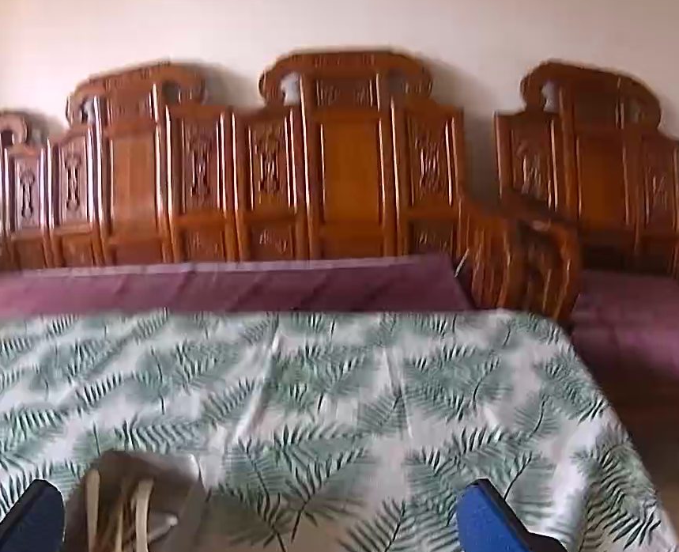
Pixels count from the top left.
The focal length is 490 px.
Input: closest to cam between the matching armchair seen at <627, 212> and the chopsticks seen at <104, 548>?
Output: chopsticks
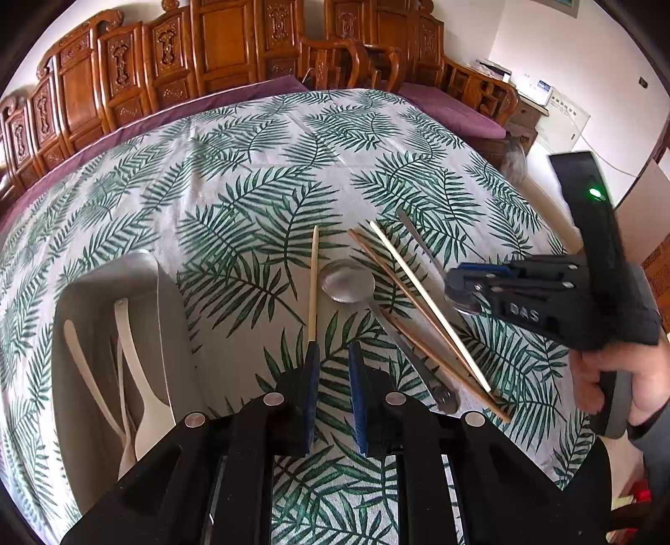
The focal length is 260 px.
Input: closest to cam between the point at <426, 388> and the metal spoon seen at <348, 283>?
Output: point at <426, 388>
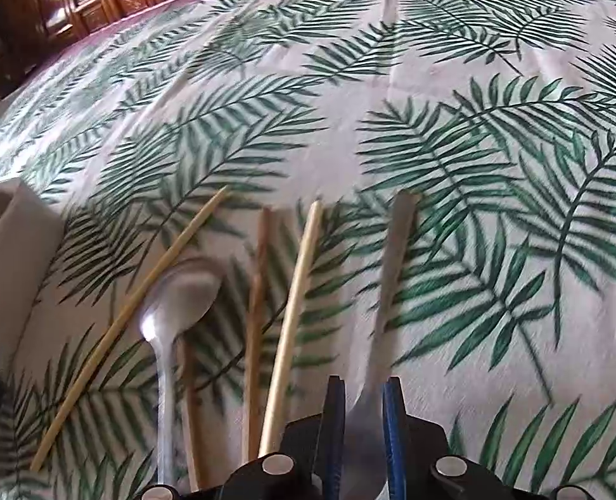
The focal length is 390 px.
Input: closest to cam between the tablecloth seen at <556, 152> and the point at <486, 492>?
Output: point at <486, 492>
